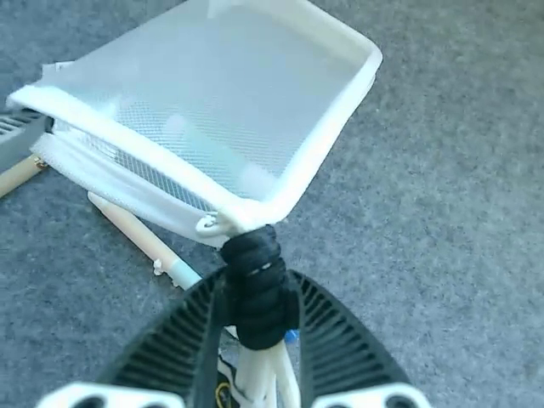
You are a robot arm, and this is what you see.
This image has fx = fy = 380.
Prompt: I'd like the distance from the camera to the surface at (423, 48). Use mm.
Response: About 307 millimeters.

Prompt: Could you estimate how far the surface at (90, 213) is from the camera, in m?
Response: About 0.238 meters.

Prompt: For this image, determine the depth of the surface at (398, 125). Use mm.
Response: About 284 millimeters.

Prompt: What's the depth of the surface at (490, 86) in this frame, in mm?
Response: About 305 millimeters.

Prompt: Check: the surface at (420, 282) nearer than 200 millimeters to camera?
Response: No.

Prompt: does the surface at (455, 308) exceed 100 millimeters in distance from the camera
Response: Yes.

